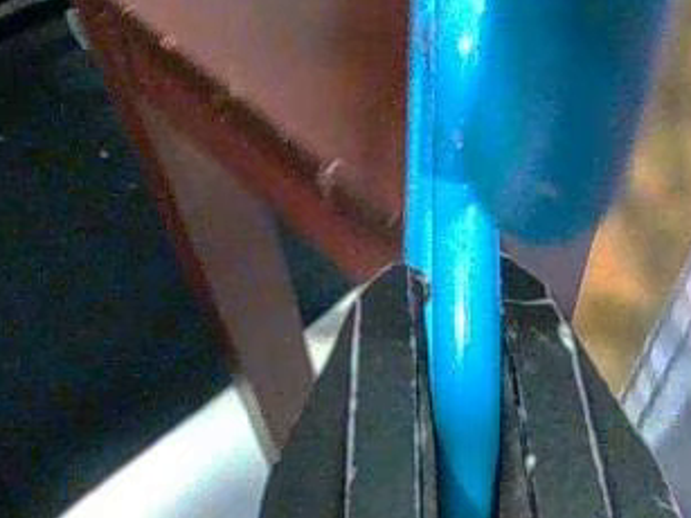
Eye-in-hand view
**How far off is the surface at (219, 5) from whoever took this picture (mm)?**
301 mm.

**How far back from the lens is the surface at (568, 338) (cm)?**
8.5 cm.

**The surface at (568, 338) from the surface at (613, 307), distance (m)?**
0.090 m.

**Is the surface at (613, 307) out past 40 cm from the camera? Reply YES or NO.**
NO.

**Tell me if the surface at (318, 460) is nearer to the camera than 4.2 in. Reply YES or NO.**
YES.

